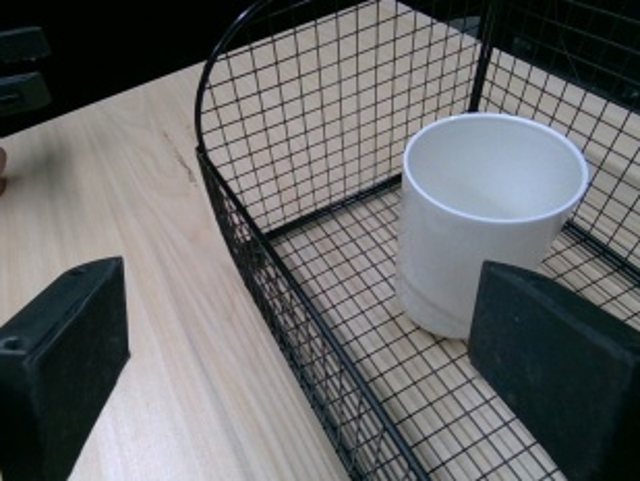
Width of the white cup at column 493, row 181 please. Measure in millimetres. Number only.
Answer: 69
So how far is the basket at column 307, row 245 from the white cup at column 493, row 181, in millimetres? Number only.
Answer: 128
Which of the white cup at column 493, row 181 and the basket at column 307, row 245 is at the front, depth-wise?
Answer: white cup
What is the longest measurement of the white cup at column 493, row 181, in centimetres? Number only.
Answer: 11.4
